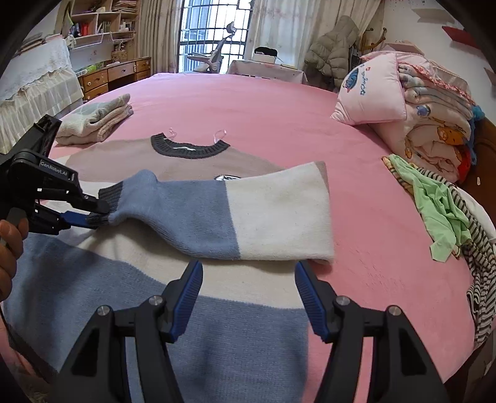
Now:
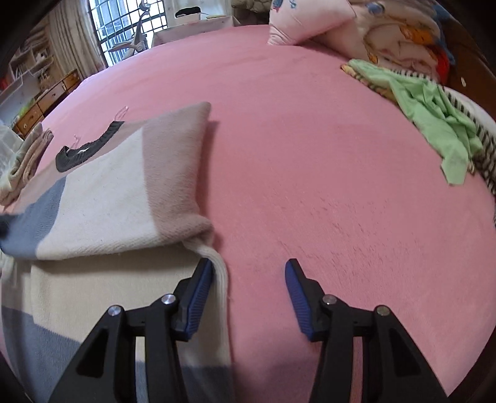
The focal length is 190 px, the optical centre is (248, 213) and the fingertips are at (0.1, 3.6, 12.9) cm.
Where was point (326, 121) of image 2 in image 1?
[365, 201]
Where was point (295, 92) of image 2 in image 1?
[349, 174]
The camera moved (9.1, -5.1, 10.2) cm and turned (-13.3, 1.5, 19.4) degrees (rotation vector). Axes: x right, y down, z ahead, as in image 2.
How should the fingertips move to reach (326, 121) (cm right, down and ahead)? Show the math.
In image 1: (365, 201)
Lens distortion: too large to triangulate
Estimated depth ≈ 20.4 cm
Right of the camera ≈ 9.7 cm
Down from the camera ≈ -11.6 cm
Offset = (right, down, depth) − fingertips = (9.7, -11.6, 20.4) − (0.1, 3.6, 12.9) = (9.6, -15.2, 7.5) cm
Is that point where the fingertips would close? no
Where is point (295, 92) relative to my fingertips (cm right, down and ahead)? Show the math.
In image 1: (349, 174)
Lens distortion: too large to triangulate
Estimated depth ≈ 24.8 cm
Right of the camera ≈ 7.4 cm
Down from the camera ≈ -19.0 cm
Offset = (right, down, depth) − fingertips = (7.4, -19.0, 24.8) − (0.1, 3.6, 12.9) = (7.3, -22.6, 11.9) cm
Is that point where the fingertips would close? no
